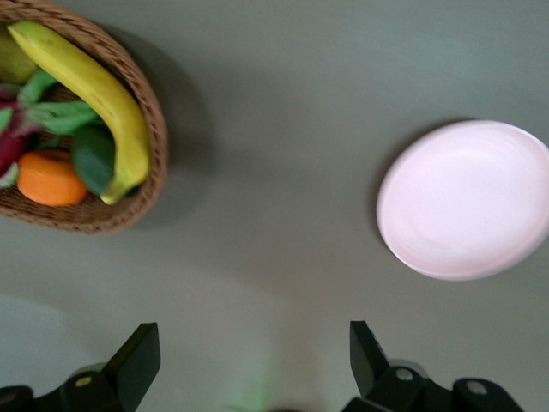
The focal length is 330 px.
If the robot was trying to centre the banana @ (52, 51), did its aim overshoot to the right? yes
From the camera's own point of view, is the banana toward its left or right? left
